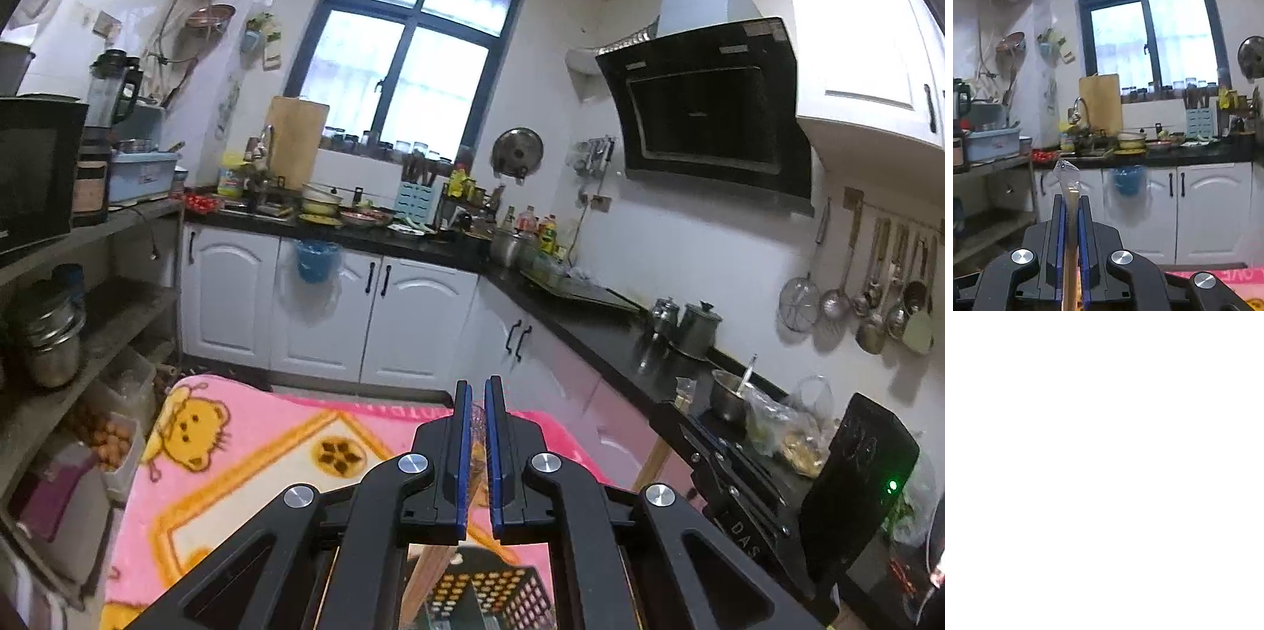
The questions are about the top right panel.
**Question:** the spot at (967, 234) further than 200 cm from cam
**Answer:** no

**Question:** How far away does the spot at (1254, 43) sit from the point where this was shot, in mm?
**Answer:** ~1566 mm

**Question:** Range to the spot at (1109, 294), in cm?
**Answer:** ~7.2 cm

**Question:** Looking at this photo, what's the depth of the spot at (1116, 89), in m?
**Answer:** ~1.959 m

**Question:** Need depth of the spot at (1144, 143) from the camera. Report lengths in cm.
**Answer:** ~174.8 cm

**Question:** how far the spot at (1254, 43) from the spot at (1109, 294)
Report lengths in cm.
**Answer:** ~198.9 cm

